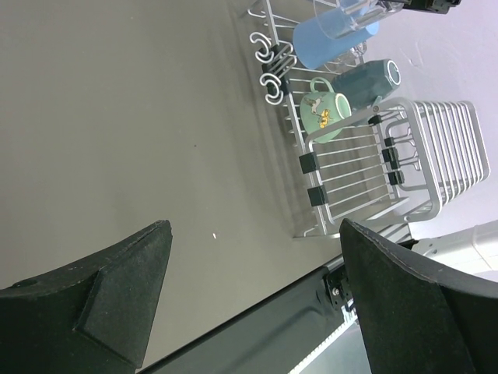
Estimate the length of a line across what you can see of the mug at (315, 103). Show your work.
Actual size: about 7.1 cm
Endpoints: (300, 111), (339, 93)
Size in the image = sqrt((339 - 300)^2 + (111 - 93)^2) = 43 px
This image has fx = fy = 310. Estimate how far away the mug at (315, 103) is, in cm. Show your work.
Distance from the camera = focal length * actual size / size in the image = 310 * 7.1 / 43 = 51.2 cm
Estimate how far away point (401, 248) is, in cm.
10.3
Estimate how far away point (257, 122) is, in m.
0.527
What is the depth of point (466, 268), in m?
0.434
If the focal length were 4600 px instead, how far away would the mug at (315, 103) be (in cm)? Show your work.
Distance from the camera = focal length * actual size / size in the image = 4600 * 7.1 / 43 = 759.5 cm
